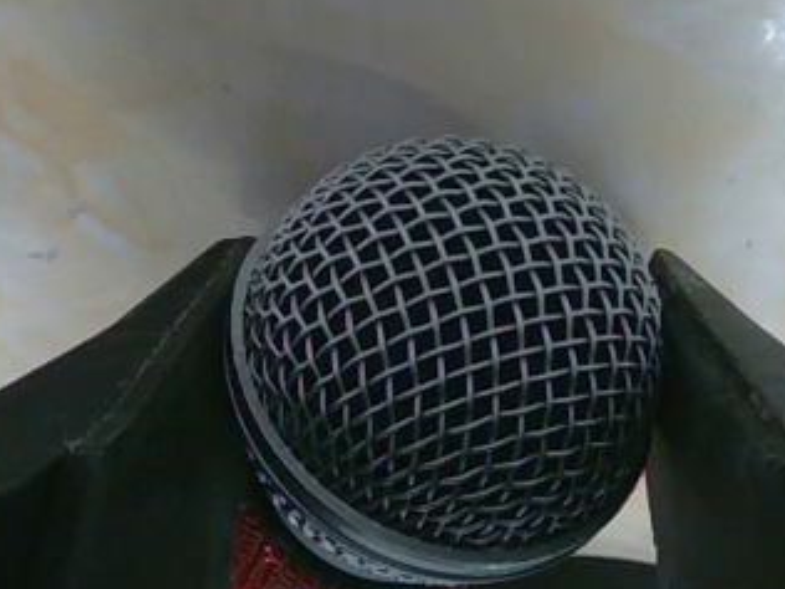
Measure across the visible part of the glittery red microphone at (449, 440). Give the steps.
True size ≈ 4.4 cm
Edges: (247, 433), (646, 448)
Apparent size = sqrt((646 - 247)^2 + (448 - 433)^2) = 399 px
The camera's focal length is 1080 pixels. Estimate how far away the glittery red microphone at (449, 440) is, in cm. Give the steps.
Distance = focal length * true size / apparent size = 1080 * 4.4 / 399 = 11.9 cm
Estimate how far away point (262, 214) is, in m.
0.157
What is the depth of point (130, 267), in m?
0.167
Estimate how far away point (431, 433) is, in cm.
11.1
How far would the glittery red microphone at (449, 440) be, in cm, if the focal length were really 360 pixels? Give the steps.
Distance = focal length * true size / apparent size = 360 * 4.4 / 399 = 4.0 cm
